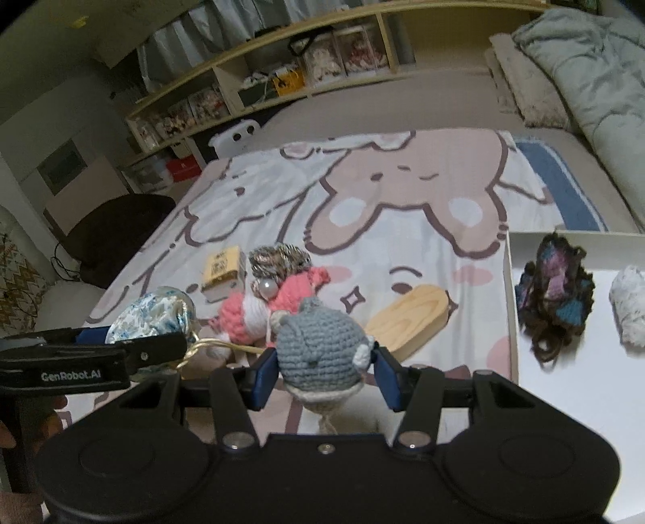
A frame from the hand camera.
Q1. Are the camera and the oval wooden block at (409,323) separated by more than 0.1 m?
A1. yes

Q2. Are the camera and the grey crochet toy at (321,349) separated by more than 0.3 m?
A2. no

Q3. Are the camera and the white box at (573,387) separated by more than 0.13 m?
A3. yes

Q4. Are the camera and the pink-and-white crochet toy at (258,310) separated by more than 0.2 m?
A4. yes

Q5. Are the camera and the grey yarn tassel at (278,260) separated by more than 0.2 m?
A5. yes

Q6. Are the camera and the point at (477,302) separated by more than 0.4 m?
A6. no

